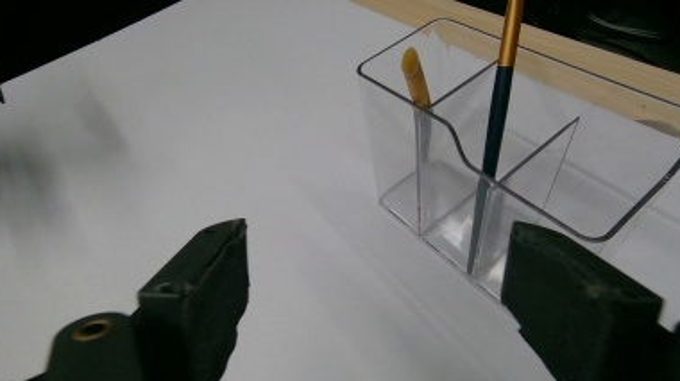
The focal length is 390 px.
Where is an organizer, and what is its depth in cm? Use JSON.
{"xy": [600, 140], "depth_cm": 17.1}
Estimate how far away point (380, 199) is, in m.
0.260
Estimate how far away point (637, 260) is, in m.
0.210
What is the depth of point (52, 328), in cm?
25.1
